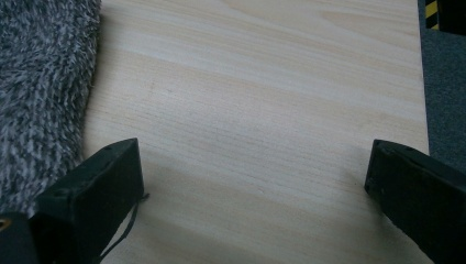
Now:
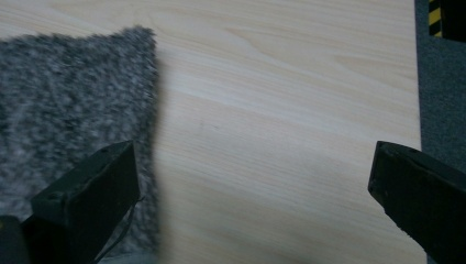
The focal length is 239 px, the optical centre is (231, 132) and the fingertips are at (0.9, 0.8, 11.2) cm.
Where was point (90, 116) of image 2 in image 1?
[2, 73]
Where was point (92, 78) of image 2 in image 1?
[14, 31]
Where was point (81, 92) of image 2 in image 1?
out of view
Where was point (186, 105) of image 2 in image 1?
[135, 65]
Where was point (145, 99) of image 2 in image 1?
[75, 52]
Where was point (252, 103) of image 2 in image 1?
[216, 64]
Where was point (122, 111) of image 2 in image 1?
[42, 66]
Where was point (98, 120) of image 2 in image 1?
[9, 77]
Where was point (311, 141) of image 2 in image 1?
[288, 106]
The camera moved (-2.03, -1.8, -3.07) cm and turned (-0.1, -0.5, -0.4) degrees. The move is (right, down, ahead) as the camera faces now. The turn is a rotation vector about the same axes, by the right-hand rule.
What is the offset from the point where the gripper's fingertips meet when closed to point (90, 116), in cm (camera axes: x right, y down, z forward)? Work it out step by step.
Same point in image 1: (2, 73)
Lens distortion: small
With the camera's turn undone = (2, 73) rotated by (0.1, 0.5, 0.4) degrees = (6, 71)
Disparity in x = 6 - 90 = -84 px
Pixels from centre = 6 - 231 = -225 px
Depth = (focal length * move right - pixels from centre * move ahead) / disparity = (239 * (-2.03) - (-225) * (-3.07)) / (-84) = (-485.17 - 690.75) / (-84) = -1175.92 / (-84) = 14.0 cm
Right of the camera = (x - centre x) * depth / focal length = (90 - 231) * 14.0 / 239 = -8.3 cm
Down from the camera = (y - centre y) * depth / focal length = (116 - 132) * 14.0 / 239 = -0.9 cm
From the fingertips = (right, down, depth) - fingertips = (-8.3, -0.9, 14.0) - (0.9, 0.8, 11.2) = (-9.2, -1.7, 2.8) cm
Between the fingers? no
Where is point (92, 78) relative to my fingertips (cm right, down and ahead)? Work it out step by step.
Same point in image 1: (14, 31)
Lens distortion: small
With the camera's turn undone = (14, 31) rotated by (0.1, 0.5, 0.4) degrees = (18, 30)
Disparity in x = 18 - 92 = -74 px
Pixels from centre = 18 - 231 = -213 px
Depth = (focal length * move right - pixels from centre * move ahead) / disparity = (239 * (-2.03) - (-213) * (-3.07)) / (-74) = (-485.17 - 653.91) / (-74) = -1139.08 / (-74) = 15.4 cm
Right of the camera = (x - centre x) * depth / focal length = (92 - 231) * 15.4 / 239 = -9.0 cm
Down from the camera = (y - centre y) * depth / focal length = (78 - 132) * 15.4 / 239 = -3.5 cm
From the fingertips = (right, down, depth) - fingertips = (-9.0, -3.5, 15.4) - (0.9, 0.8, 11.2) = (-9.9, -4.3, 4.2) cm
Between the fingers? no
